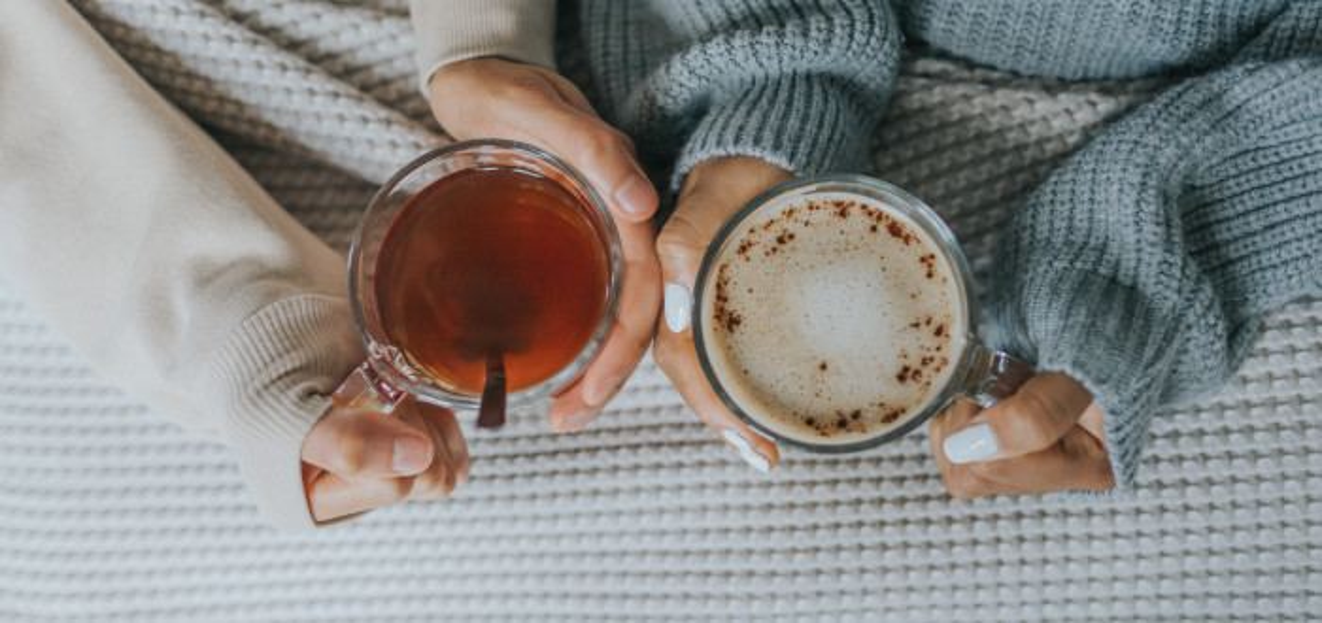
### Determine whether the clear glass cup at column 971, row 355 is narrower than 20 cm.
Yes.

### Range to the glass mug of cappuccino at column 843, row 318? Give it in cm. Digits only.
42.2

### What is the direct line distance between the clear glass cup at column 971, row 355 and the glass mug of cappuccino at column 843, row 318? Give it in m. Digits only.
0.045

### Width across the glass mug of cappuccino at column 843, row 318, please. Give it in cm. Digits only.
9.6

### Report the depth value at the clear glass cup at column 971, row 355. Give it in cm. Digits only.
41.6

